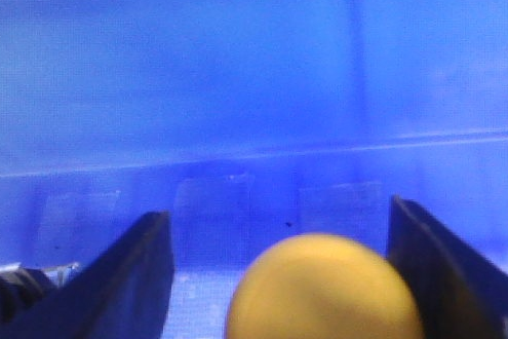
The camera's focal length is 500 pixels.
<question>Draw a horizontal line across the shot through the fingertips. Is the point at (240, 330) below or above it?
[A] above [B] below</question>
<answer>B</answer>
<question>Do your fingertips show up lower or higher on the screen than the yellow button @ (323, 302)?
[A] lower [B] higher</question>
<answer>B</answer>
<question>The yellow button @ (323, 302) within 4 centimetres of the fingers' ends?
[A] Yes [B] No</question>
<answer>A</answer>
